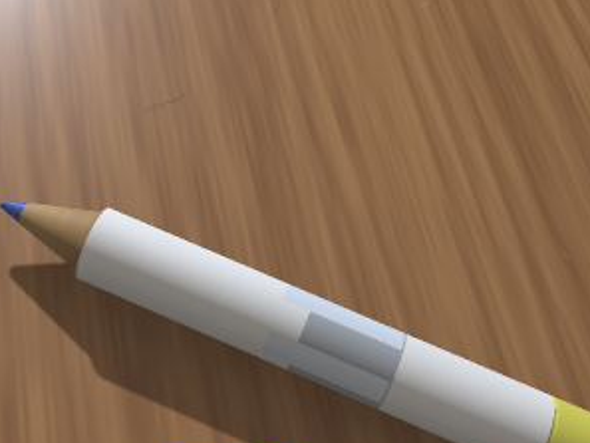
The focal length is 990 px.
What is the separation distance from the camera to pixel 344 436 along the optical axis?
0.707ft

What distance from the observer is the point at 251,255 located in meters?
0.23

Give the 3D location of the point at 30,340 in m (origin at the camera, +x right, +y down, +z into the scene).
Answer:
(-0.057, 0.026, 0.213)

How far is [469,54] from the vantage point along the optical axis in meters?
0.28

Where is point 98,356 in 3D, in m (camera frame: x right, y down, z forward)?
(-0.042, 0.029, 0.214)

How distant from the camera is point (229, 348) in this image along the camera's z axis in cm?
22.0

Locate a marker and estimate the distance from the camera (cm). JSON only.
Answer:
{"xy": [330, 346], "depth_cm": 20.7}

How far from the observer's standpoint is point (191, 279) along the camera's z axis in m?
0.21

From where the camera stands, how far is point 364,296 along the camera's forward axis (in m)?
0.23

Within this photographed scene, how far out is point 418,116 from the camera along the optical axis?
0.26 metres

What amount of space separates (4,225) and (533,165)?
0.14 meters

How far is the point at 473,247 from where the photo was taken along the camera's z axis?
0.803 ft
